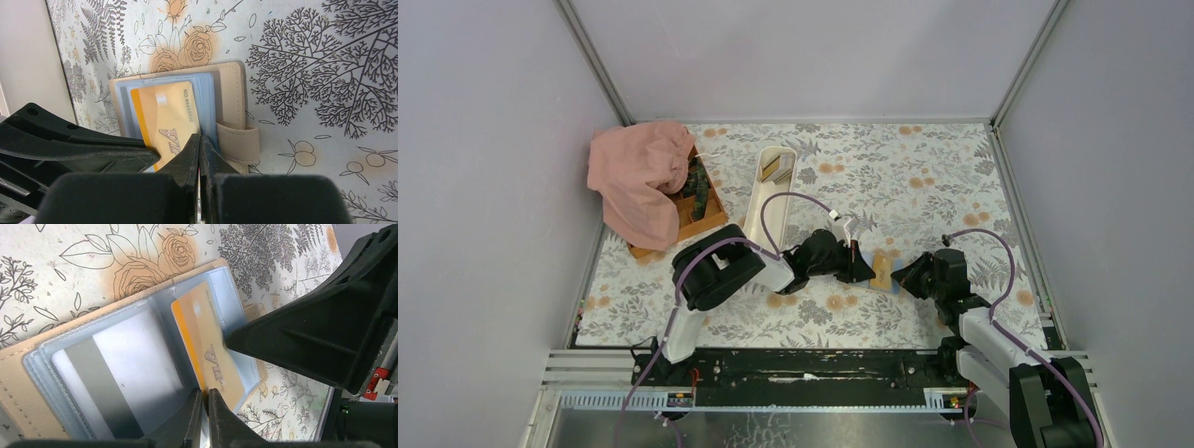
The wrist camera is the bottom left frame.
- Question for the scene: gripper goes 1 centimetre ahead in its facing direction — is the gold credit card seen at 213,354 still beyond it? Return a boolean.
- True
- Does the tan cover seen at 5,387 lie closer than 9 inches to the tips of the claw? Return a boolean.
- True
